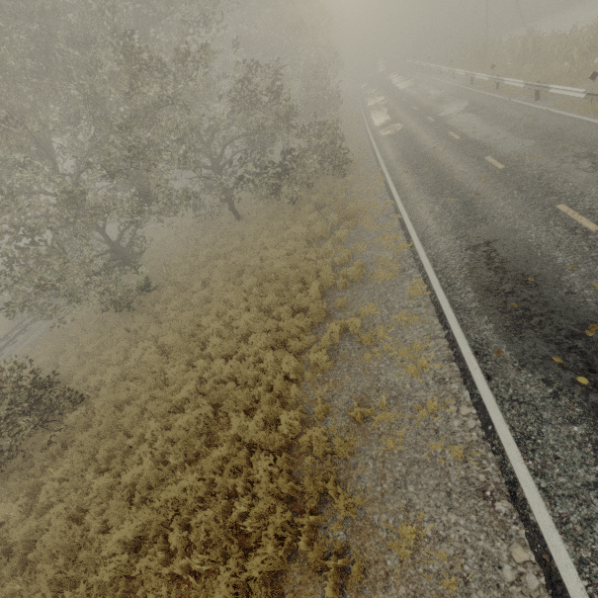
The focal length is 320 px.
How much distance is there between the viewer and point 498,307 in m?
6.70

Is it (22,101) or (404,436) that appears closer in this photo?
(404,436)

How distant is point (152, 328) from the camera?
1262cm

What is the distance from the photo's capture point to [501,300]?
6.80m

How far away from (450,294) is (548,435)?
3.72 metres

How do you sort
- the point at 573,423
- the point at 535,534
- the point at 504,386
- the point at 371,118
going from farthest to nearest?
the point at 371,118
the point at 504,386
the point at 573,423
the point at 535,534

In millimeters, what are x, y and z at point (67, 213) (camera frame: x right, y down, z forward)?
(-8498, -3161, 11769)

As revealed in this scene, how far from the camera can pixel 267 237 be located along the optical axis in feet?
52.5

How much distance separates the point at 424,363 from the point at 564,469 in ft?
8.71

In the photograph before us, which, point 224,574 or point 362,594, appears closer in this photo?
point 362,594

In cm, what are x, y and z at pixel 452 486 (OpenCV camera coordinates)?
(234, 287, 480)

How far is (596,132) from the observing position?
10560 mm

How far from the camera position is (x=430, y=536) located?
4458 millimetres

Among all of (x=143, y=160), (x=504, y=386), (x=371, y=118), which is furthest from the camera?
(x=371, y=118)

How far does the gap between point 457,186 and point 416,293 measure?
5859mm

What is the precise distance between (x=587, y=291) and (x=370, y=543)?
6.08 metres

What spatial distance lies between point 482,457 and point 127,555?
6.70 m

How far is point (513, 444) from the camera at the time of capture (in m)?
4.74

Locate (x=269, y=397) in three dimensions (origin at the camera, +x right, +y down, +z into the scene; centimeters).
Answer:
(-72, 240, 769)

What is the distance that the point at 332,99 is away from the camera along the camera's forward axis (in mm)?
25571

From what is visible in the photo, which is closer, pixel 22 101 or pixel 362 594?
pixel 362 594

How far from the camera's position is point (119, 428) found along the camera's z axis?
368 inches

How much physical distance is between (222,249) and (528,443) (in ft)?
47.8
